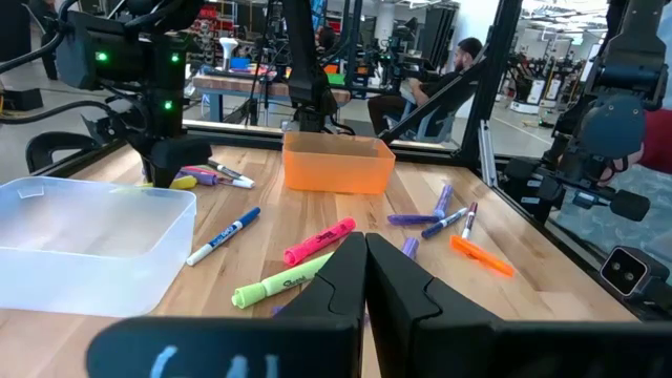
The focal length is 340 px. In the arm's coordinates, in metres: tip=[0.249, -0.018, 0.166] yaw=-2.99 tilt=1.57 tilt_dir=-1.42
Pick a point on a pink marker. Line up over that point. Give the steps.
Pink marker: pixel (297, 252)
Spot straight below the gripper: below the image
Offset right in the image ≈ -0.040 m
Offset up in the image ≈ 0.236 m
Image right, in the arm's axes = (cos(yaw), sin(yaw)) = (cos(-2.99), sin(-2.99)) = (-0.989, -0.151)
Image up, in the arm's axes = (-sin(yaw), cos(yaw)) = (0.151, -0.989)
Move = offset right × image right + offset up × image up = -0.040 × (-0.989, -0.151) + 0.236 × (0.151, -0.989) = (0.075, -0.227) m
New position = tip + move = (0.249, -0.018) + (0.075, -0.227) = (0.324, -0.245) m
Length of the move = √(0.075² + (-0.227)²) = 0.239 m
Lined up before moving (within 0.02 m)? 0.239 ≥ 0.02, so no
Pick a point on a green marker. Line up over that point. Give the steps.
Green marker: pixel (295, 276)
Spot straight below the gripper: below the image
Offset right in the image ≈ -0.038 m
Offset up in the image ≈ 0.198 m
Image right, in the arm's axes = (cos(yaw), sin(yaw)) = (cos(-2.99), sin(-2.99)) = (-0.989, -0.151)
Image up, in the arm's axes = (-sin(yaw), cos(yaw)) = (0.151, -0.989)
Move = offset right × image right + offset up × image up = -0.038 × (-0.989, -0.151) + 0.198 × (0.151, -0.989) = (0.067, -0.190) m
New position = tip + move = (0.249, -0.018) + (0.067, -0.190) = (0.316, -0.208) m
Length of the move = √(0.067² + (-0.190)²) = 0.201 m
Lined up before moving (within 0.02 m)? 0.201 ≥ 0.02, so no
